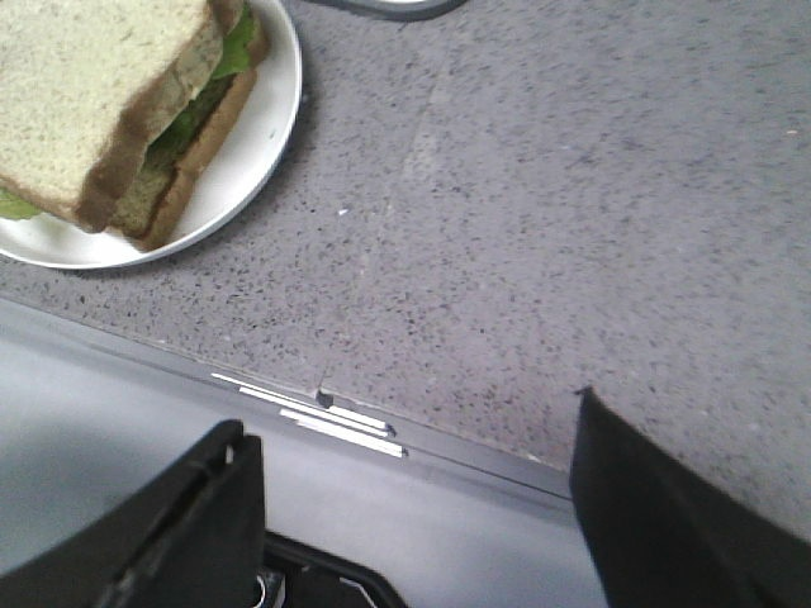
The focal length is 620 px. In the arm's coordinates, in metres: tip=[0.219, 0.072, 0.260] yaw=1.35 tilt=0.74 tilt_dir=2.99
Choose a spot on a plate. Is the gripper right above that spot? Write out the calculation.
Plate: pixel (254, 138)
Where the gripper would land: (457, 529)
Error right in the picture ≈ -0.084 m
Error up in the picture ≈ 0.170 m
Picture right, in the arm's axes = (cos(yaw), sin(yaw)) = (cos(1.35), sin(1.35)) = (0.219, 0.976)
Picture up, in the arm's axes = (-sin(yaw), cos(yaw)) = (-0.976, 0.219)
Move = error right × picture right + error up × picture up = -0.084 × (0.219, 0.976) + 0.170 × (-0.976, 0.219) = (-0.184, -0.045) m
New position = tip + move = (0.219, 0.072) + (-0.184, -0.045) = (0.035, 0.027) m
Length of the move = √((-0.184)² + (-0.045)²) = 0.189 m
Lined up (within 0.02 m)? 0.189 ≥ 0.02, so no
